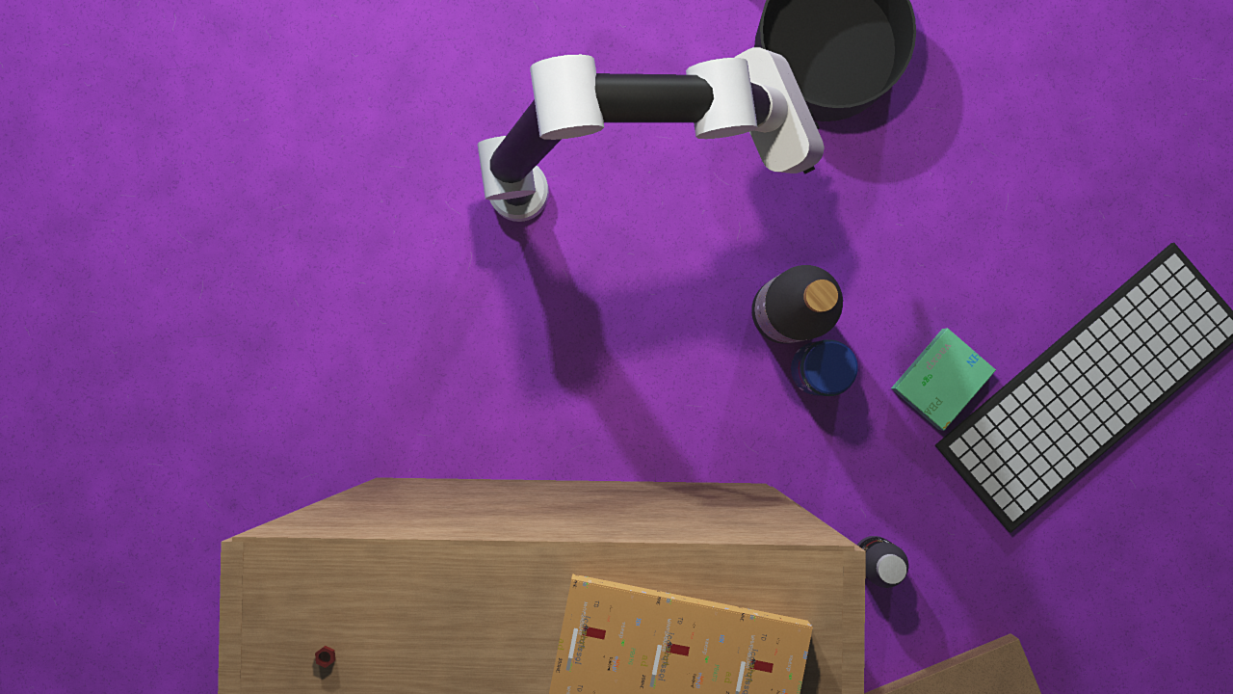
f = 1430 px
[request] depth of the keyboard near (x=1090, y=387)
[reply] I'd estimate 5.3 feet.
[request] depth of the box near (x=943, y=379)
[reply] I'd estimate 5.3 feet.
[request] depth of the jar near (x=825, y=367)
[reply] I'd estimate 5.0 feet.
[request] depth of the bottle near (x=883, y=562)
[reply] I'd estimate 5.0 feet.
